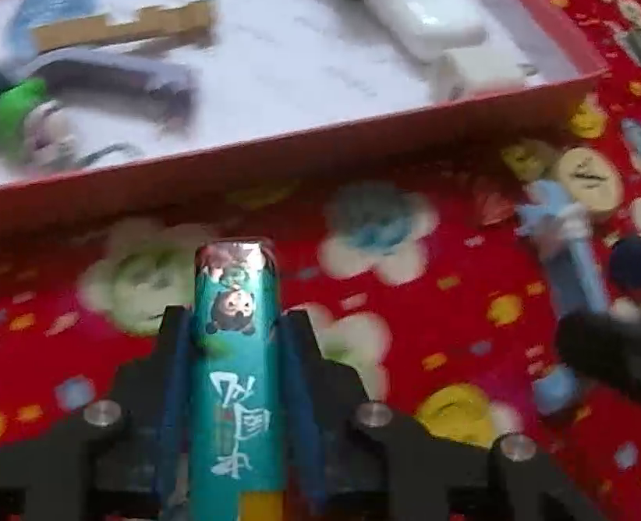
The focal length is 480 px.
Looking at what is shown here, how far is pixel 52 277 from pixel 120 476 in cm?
8.4

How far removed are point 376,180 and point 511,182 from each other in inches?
2.17

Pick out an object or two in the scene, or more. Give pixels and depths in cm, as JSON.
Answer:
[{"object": "red box", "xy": [220, 167], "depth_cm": 13.1}, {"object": "teal lighter", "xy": [239, 393], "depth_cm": 11.0}]

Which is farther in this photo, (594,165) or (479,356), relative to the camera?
(594,165)

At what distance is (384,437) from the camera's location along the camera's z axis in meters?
0.08

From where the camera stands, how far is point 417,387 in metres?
0.13

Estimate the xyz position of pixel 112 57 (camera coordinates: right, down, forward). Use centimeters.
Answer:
(-7.4, -7.3, 15.0)

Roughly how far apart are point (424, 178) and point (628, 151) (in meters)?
0.12

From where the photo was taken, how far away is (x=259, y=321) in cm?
12.0

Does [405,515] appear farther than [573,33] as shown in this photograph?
No

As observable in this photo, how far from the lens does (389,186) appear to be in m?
0.16

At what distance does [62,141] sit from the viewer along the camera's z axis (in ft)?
0.45

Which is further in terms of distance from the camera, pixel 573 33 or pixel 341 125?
pixel 573 33

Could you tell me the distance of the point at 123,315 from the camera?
130 millimetres

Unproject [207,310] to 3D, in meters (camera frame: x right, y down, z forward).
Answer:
(-0.028, 0.013, 0.120)

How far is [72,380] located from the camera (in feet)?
0.39

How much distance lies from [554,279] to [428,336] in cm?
5.3

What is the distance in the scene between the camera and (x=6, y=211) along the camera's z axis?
0.12 meters
